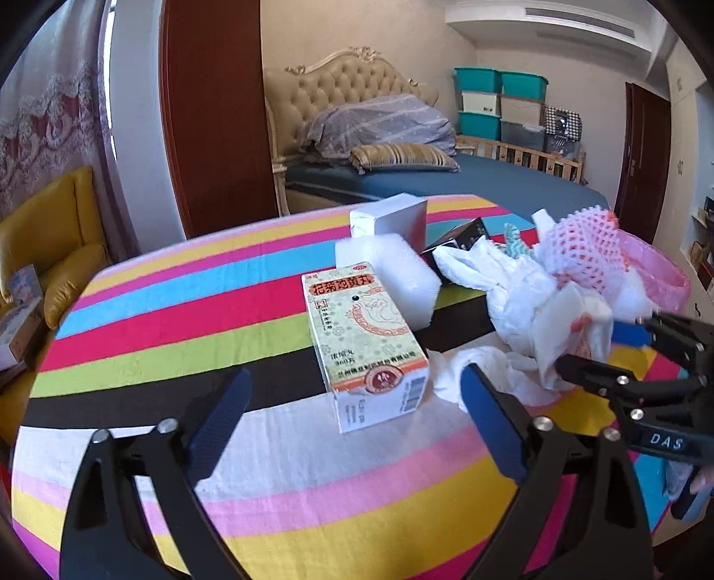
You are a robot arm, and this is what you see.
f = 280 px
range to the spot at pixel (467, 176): 1.277 metres.
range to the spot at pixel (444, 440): 0.143 metres.
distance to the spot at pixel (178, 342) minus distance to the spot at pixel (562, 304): 0.079 metres.
